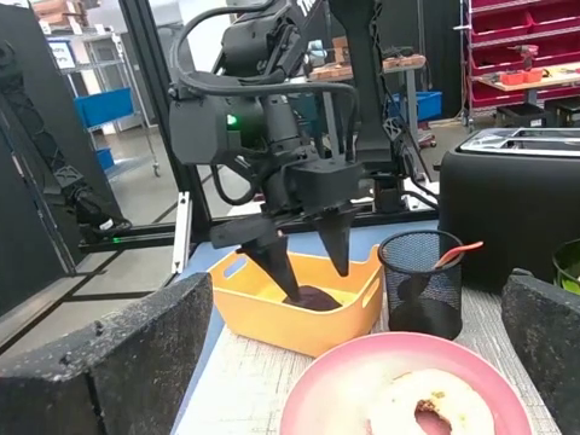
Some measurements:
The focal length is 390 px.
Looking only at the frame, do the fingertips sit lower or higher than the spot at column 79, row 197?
lower
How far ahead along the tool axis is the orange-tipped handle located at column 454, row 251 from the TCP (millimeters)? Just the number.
248
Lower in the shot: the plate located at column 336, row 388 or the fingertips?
the plate located at column 336, row 388
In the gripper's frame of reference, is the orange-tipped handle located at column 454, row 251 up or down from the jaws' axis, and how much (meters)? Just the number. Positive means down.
0.106
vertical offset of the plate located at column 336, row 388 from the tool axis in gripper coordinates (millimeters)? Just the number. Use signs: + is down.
222
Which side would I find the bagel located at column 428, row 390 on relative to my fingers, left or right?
right
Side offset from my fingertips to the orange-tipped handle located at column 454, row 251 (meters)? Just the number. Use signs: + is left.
-0.124
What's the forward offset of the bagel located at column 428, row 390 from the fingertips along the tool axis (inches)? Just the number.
6.4
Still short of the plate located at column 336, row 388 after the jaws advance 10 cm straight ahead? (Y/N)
Y
